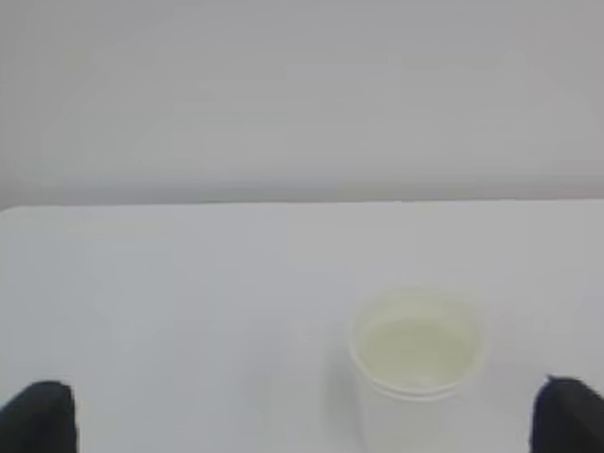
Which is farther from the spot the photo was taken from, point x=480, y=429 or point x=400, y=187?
Point x=400, y=187.
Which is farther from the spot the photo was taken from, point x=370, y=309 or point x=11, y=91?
Point x=11, y=91.
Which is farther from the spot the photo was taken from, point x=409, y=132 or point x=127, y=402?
Point x=409, y=132.
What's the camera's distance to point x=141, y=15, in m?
Roughly 0.595m.
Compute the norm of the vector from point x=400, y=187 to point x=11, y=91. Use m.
Roughly 0.301m.
